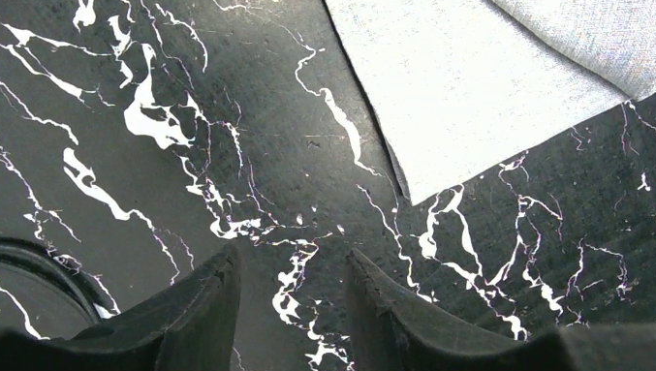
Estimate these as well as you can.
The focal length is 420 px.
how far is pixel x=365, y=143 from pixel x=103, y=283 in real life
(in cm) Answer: 18.8 cm.
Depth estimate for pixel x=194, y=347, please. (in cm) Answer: 7.9 cm.
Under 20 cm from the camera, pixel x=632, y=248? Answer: No.
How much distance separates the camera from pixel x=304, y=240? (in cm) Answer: 27.3 cm.
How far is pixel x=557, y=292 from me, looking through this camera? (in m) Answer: 0.328 m.
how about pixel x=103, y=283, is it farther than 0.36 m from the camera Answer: No.
